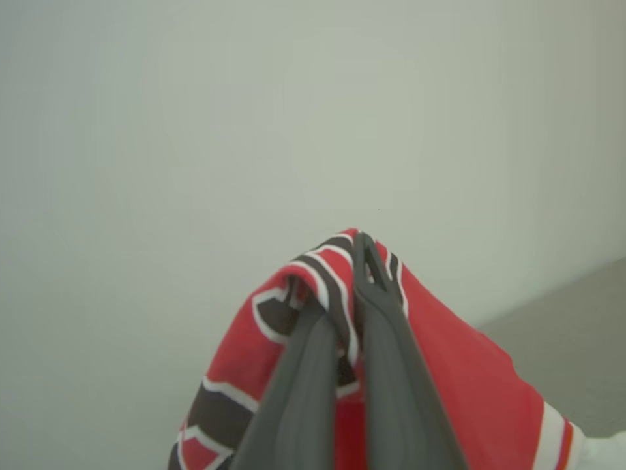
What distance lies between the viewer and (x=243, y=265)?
491 millimetres

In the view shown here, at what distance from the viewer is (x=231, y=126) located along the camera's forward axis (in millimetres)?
444

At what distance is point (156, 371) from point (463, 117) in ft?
2.106

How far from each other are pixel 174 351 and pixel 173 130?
12.40 inches

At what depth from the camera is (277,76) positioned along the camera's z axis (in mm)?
443

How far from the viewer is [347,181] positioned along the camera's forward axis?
1.675 ft

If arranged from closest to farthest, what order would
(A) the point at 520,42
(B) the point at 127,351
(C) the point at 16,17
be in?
1. (C) the point at 16,17
2. (B) the point at 127,351
3. (A) the point at 520,42

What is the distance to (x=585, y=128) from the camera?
2.130 feet

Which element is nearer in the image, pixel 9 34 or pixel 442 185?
pixel 9 34

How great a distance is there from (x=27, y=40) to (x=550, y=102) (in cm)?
82.2

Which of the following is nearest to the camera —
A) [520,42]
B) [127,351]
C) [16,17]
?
[16,17]

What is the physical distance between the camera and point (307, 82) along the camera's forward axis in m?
0.456

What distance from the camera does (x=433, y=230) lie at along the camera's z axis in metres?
0.581

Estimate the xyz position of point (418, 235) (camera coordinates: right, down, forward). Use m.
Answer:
(0.191, 0.000, 0.572)

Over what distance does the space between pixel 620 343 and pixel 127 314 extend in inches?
26.89

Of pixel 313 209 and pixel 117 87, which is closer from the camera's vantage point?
pixel 117 87

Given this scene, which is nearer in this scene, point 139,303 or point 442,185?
point 139,303

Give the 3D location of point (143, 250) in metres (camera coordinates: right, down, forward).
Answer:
(-0.227, 0.020, 0.448)

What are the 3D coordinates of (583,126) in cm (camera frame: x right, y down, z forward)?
(58.7, -23.6, 64.6)

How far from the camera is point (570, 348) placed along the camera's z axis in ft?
1.377

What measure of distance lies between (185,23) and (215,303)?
374mm

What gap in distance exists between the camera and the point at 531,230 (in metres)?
0.657

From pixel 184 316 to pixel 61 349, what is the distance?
159 mm
